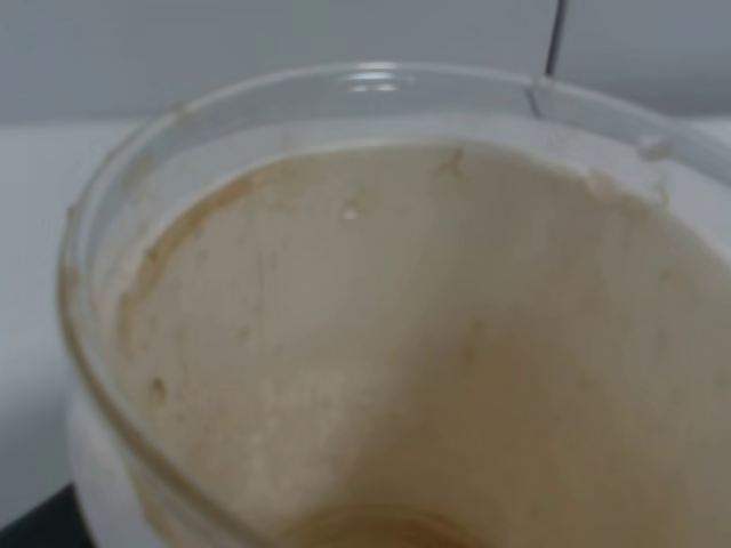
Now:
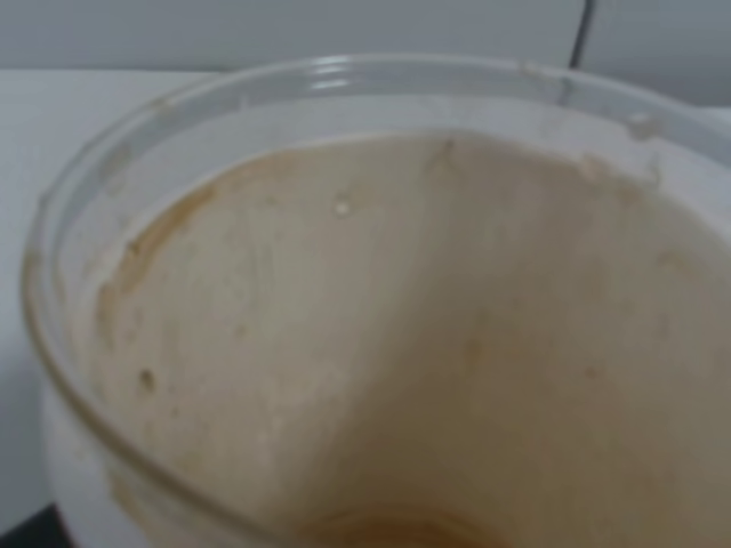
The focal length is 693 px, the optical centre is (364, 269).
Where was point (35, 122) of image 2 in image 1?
[56, 183]
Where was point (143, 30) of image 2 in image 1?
[147, 89]
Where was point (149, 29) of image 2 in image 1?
[152, 88]
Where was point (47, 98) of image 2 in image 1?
[64, 159]
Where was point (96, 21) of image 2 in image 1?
[105, 84]
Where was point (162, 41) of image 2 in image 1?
[165, 98]
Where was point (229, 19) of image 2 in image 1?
[224, 75]
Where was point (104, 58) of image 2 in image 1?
[114, 117]
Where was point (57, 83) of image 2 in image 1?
[73, 144]
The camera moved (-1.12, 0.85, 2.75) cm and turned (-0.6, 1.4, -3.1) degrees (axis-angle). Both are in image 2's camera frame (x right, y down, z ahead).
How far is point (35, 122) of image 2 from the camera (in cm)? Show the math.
Match in image 1: (56, 183)
Lens distortion: small
Without the rotation = (56, 183) rotated by (0.6, -1.4, 3.1) degrees = (40, 157)
Shift in y = 157 - 122 = 35 px
Pixels from centre = 157 - 269 = -112 px
Depth = (focal length × move down - pixels from centre × move ahead) / shift = (693 × 0.85 - (-112) × 2.75) / 35 = (589.05 - (-308)) / 35 = 897.05 / 35 = 25.6 cm
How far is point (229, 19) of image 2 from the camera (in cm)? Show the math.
Match in image 1: (224, 75)
Lens distortion: small
Without the rotation = (224, 75) rotated by (0.6, -1.4, 3.1) degrees = (217, 58)
Shift in y = 58 - 19 = 39 px
Pixels from centre = 58 - 269 = -211 px
Depth = (focal length × move down - pixels from centre × move ahead) / shift = (693 × 0.85 - (-211) × 2.75) / 39 = (589.05 - (-580.25)) / 39 = 1169.3 / 39 = 30.0 cm
